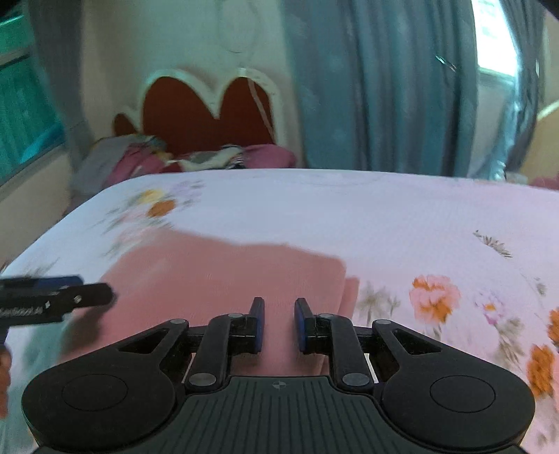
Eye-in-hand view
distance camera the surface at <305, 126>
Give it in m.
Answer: About 1.186 meters
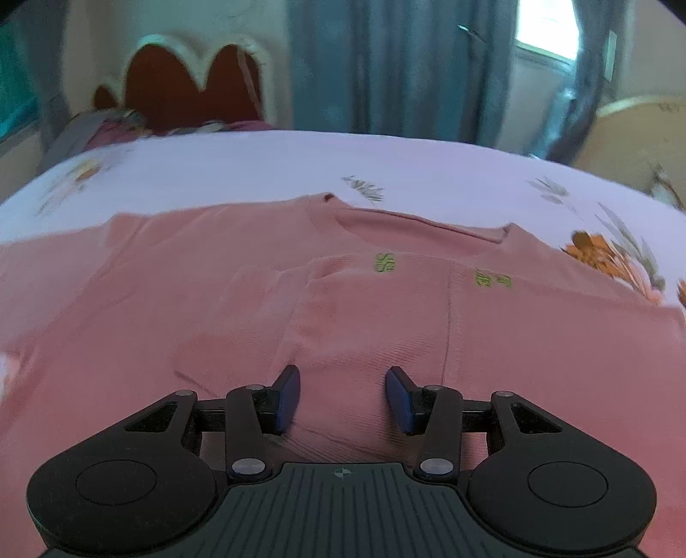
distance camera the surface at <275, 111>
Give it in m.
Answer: About 1.242 meters
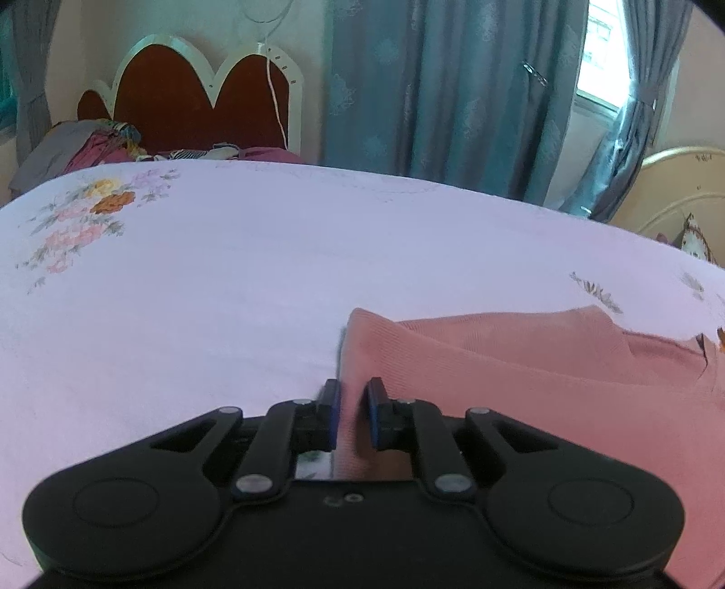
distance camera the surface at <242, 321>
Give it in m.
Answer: About 0.189 meters
